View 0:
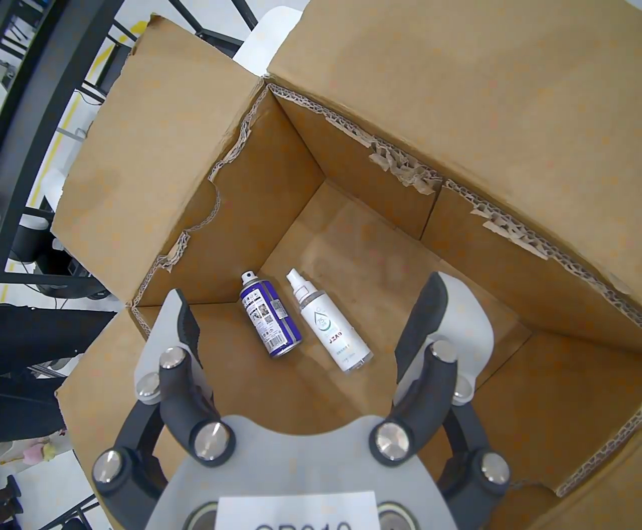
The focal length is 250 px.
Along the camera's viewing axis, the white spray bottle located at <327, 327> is twenty-six centimetres out.
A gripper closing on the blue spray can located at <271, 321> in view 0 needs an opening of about four centimetres.
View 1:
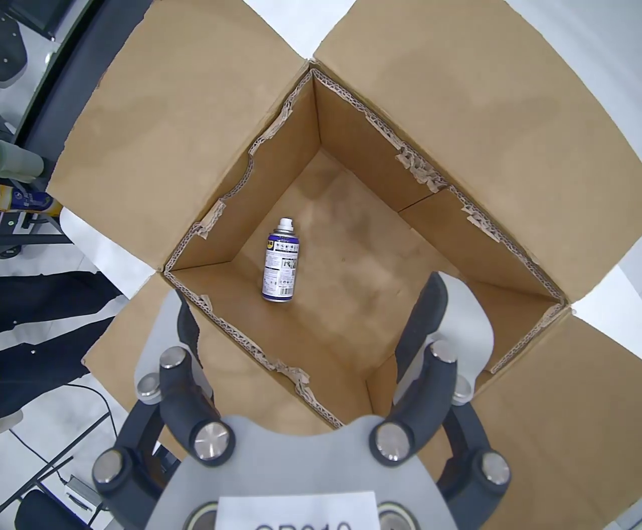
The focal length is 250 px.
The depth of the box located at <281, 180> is thirty-two centimetres.
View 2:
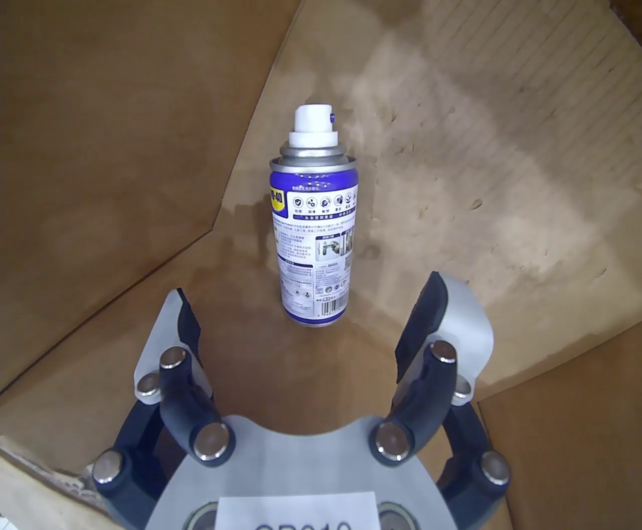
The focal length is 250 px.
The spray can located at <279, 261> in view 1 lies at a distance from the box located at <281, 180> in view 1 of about eleven centimetres.
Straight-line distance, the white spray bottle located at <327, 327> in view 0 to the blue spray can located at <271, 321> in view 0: seven centimetres.
